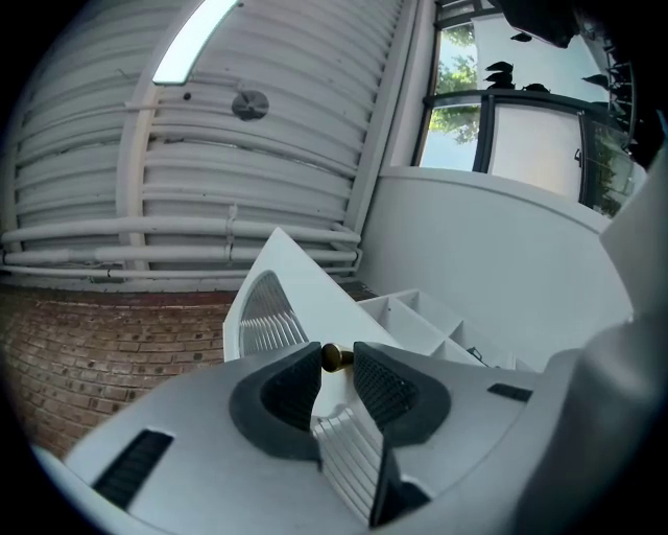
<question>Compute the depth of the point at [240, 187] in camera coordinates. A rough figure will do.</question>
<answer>1.0 m</answer>
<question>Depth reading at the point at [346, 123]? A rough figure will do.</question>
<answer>1.2 m</answer>
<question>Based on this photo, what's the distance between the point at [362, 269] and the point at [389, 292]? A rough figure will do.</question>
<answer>0.4 m</answer>
